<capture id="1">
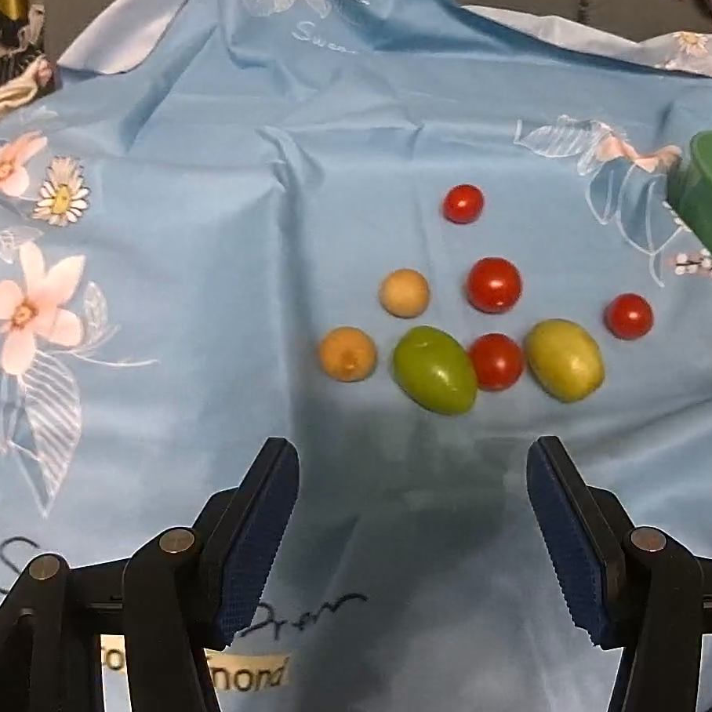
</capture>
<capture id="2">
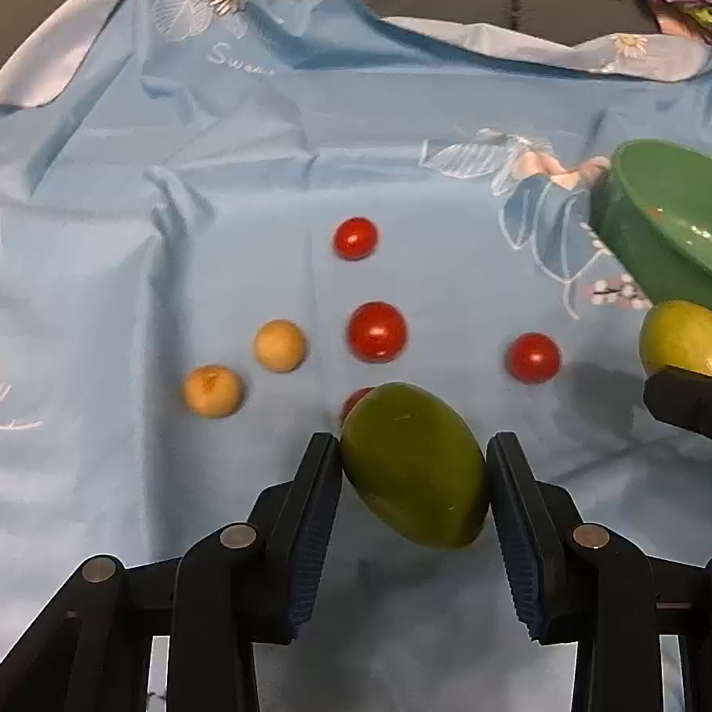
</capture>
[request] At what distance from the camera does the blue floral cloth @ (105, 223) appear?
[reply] 24.3 centimetres
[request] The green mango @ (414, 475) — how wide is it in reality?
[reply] 4.2 centimetres
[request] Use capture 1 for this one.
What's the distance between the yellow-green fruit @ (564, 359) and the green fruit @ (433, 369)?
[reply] 6.3 centimetres
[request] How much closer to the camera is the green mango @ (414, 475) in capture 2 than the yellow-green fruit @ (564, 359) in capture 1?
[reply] 11.8 centimetres
